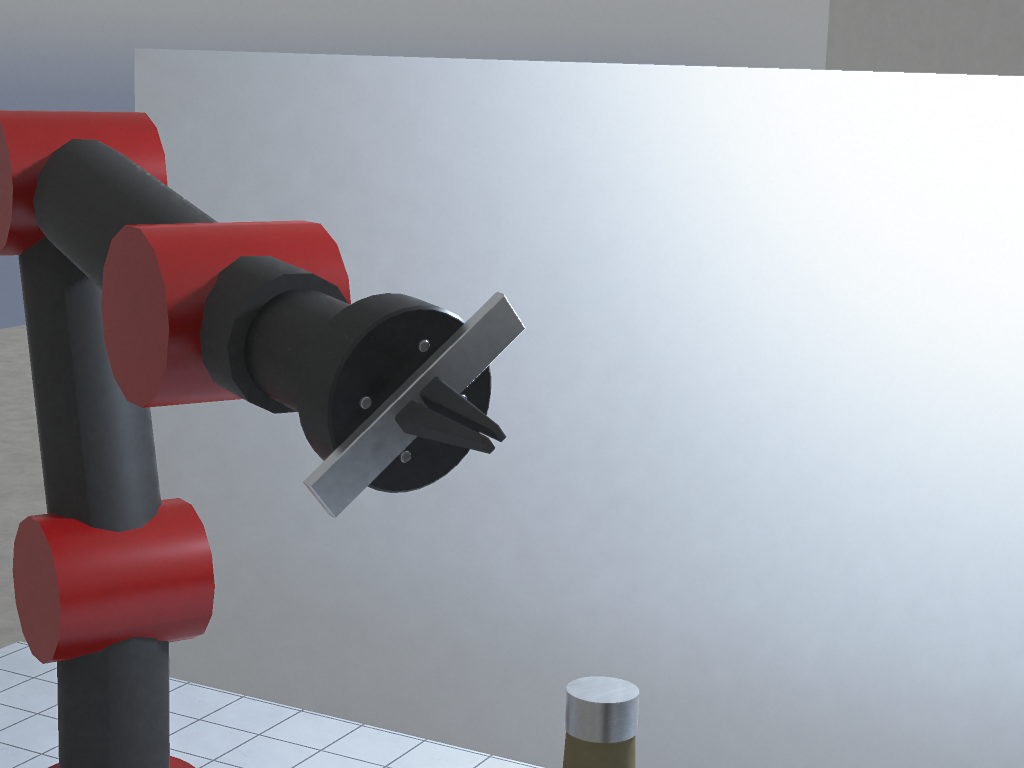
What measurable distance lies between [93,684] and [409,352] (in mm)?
418

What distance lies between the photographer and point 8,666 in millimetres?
1336

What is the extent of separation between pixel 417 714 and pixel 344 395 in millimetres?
796

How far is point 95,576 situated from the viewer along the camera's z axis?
97.0cm

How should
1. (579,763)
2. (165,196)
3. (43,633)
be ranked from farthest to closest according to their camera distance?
(43,633) → (165,196) → (579,763)

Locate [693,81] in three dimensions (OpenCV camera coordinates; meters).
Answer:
(0.132, -0.220, 1.224)

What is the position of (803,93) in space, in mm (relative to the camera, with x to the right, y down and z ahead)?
(205, -205, 1188)

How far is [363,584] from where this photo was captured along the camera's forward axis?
142.7cm

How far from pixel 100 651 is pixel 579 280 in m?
0.480

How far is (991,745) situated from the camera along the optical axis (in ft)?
3.927

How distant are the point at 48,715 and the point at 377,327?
2.254ft

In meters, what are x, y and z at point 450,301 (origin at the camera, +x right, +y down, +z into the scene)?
(-0.049, -0.066, 1.346)

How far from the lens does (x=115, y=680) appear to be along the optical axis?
998 mm

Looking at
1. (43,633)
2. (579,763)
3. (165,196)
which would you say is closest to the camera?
(579,763)

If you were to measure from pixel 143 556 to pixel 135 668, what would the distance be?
0.228 ft

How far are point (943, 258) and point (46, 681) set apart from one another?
744 millimetres

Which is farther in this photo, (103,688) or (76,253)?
(103,688)

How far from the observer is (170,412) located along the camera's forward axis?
1.496 meters

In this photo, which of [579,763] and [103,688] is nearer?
[579,763]

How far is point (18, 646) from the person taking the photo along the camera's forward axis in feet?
4.531

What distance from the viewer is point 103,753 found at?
100.6cm

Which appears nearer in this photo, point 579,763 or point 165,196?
point 579,763

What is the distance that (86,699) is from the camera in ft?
3.281
